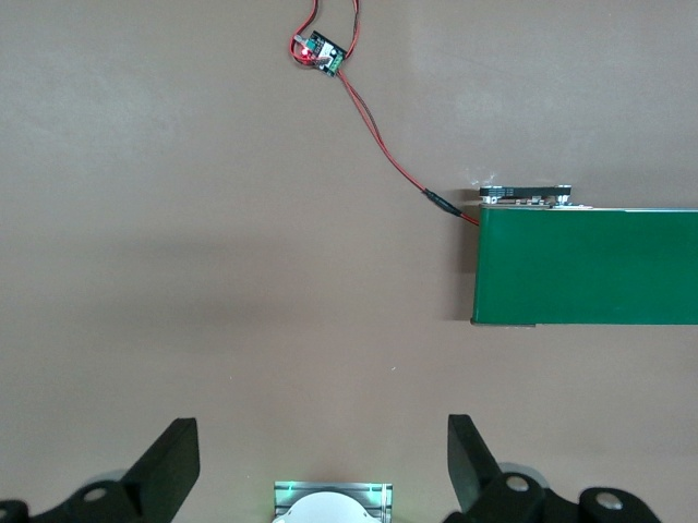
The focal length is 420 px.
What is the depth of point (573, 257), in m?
0.523
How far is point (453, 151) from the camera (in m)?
0.562
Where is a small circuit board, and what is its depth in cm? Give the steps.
Position in the image: (325, 55)
Edge pixels: (296, 36), (340, 65)
Size in the image = sqrt((340 - 296)^2 + (65 - 36)^2) = 53 px
Real size: about 6.4 cm
Distance from the camera = focal length * real size / size in the image = 420 * 6.4 / 53 = 50.7 cm
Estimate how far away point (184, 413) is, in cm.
66.7
